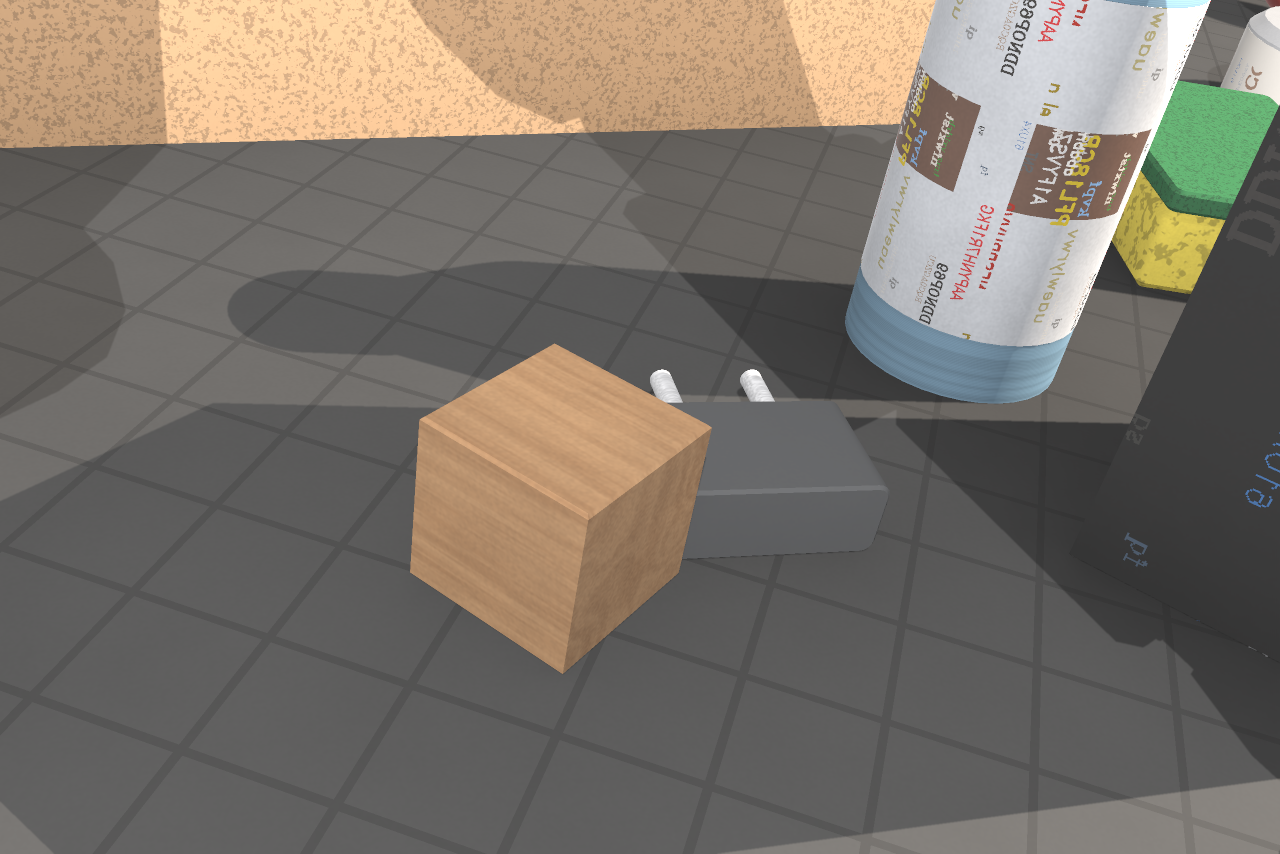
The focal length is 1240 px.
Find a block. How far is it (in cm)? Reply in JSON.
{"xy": [554, 501], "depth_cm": 17.3}
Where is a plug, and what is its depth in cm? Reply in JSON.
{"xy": [778, 477], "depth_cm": 21.2}
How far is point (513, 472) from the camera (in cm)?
17.6
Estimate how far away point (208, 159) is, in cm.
31.0
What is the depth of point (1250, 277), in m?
0.192
